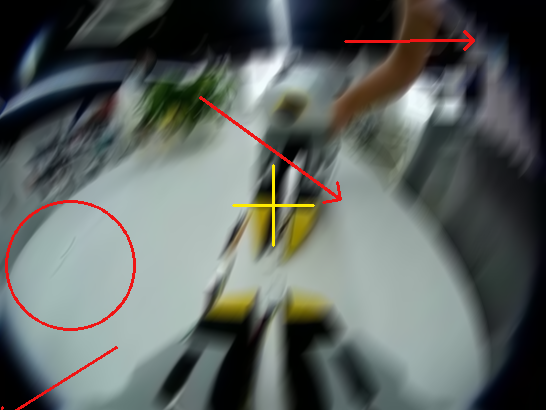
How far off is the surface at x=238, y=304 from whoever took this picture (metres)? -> 0.094 m
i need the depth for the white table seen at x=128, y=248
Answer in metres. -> 0.173 m
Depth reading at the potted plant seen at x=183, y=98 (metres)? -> 0.470 m
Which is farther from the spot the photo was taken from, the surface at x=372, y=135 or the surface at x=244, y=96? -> The surface at x=244, y=96
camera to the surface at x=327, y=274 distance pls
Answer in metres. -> 0.140 m
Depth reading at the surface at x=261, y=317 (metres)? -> 0.111 m
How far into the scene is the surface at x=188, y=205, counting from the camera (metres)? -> 0.251 m
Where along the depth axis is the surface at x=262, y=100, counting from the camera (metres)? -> 0.151 m
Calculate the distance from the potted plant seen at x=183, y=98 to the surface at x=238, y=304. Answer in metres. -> 0.639 m
